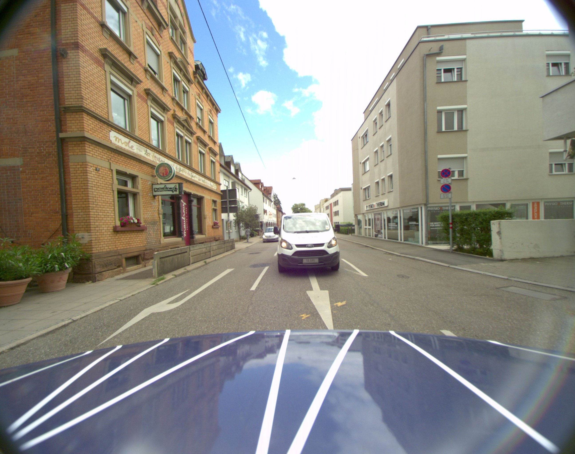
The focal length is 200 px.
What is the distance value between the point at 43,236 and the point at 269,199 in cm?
5003

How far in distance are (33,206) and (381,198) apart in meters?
19.2

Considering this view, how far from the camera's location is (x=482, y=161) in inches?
452

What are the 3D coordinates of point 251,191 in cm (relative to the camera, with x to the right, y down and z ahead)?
(-666, -687, 3647)

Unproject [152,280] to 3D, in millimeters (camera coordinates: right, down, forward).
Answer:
(-4215, 1583, 6258)

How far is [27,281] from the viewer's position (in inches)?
179

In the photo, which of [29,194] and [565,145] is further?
[565,145]

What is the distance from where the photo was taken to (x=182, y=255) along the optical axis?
25.9 ft

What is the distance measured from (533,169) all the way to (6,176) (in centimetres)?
2291

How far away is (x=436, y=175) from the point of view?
455 inches

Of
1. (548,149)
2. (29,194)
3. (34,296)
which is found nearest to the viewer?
(34,296)

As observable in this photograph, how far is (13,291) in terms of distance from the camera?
4367mm

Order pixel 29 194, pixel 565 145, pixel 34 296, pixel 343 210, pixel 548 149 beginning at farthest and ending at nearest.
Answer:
1. pixel 343 210
2. pixel 548 149
3. pixel 565 145
4. pixel 29 194
5. pixel 34 296

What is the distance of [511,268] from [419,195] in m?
6.42

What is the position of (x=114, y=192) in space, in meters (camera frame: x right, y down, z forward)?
(-6.00, -1.26, 6.94)

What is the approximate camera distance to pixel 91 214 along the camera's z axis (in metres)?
6.11

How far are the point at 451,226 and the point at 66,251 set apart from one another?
1364 centimetres

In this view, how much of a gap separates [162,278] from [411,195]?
1395 cm

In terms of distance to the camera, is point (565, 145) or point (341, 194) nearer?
point (565, 145)

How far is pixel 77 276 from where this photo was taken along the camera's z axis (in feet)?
19.4

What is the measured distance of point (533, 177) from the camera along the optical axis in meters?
11.4

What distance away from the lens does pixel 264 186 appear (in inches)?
2001

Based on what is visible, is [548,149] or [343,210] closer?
[548,149]
